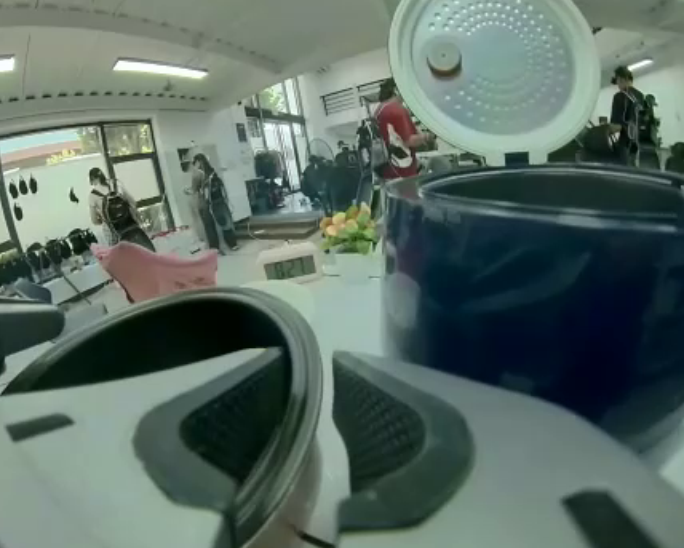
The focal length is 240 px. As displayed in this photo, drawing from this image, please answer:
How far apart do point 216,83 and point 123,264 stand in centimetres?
380.5

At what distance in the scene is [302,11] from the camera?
171.5 centimetres

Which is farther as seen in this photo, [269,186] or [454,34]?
[269,186]

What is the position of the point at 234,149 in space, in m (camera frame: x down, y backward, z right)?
(-2.634, -4.359, -2.262)

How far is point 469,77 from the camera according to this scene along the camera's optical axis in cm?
22.8

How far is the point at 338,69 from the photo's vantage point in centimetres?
372.3

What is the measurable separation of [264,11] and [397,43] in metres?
2.929

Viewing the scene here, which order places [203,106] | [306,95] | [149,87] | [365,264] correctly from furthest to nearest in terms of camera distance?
1. [306,95]
2. [203,106]
3. [149,87]
4. [365,264]

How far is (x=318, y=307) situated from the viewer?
43.8cm

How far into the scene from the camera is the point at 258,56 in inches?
98.89

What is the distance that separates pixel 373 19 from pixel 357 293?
3.548 metres

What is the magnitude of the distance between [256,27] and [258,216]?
126.62 inches

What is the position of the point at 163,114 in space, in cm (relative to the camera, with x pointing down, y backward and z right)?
(-273.4, -292.7, -305.9)

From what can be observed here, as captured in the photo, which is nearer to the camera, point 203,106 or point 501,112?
point 501,112

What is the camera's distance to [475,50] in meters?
0.209

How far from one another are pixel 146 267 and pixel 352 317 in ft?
4.411

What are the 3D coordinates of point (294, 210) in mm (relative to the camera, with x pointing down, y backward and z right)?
(-1260, -4586, -924)

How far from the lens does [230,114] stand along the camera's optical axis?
4137 mm

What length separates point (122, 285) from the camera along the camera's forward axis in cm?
115.8

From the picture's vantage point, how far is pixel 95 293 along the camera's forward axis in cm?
244.6

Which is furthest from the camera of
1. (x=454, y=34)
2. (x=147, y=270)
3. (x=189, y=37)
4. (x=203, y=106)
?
(x=203, y=106)

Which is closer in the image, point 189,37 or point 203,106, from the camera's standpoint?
point 189,37

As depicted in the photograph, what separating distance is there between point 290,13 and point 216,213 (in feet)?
9.196
